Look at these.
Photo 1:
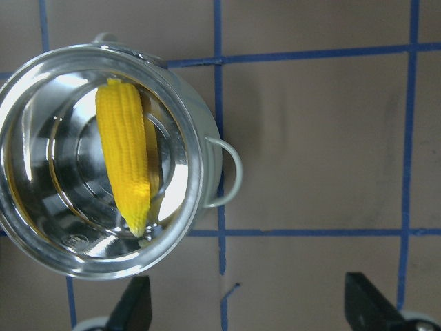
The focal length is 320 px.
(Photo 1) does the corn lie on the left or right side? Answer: left
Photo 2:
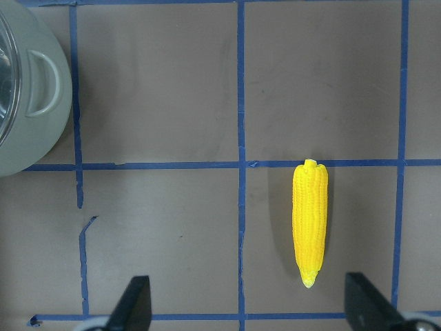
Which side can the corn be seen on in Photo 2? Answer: right
